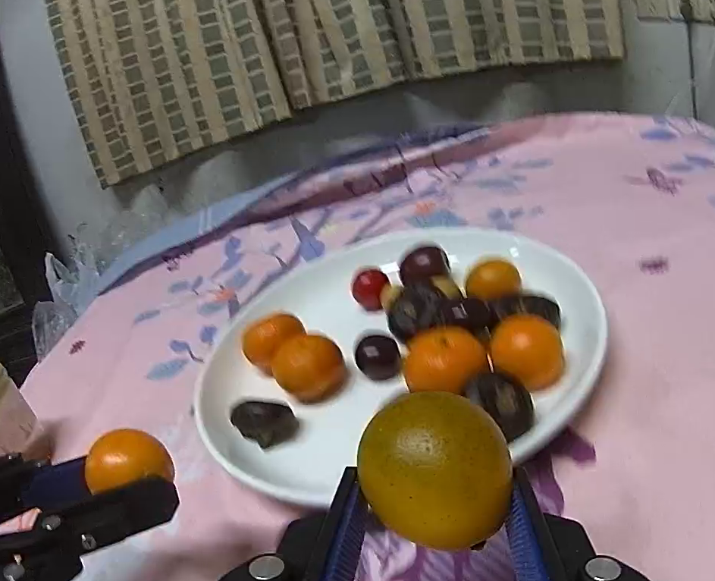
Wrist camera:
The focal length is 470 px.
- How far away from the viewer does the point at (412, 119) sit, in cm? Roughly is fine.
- about 109cm
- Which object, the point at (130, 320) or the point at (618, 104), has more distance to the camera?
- the point at (618, 104)
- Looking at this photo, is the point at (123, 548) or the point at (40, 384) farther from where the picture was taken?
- the point at (40, 384)
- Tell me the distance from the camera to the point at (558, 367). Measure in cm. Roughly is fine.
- about 22cm
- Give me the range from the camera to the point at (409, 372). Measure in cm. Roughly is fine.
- about 24cm
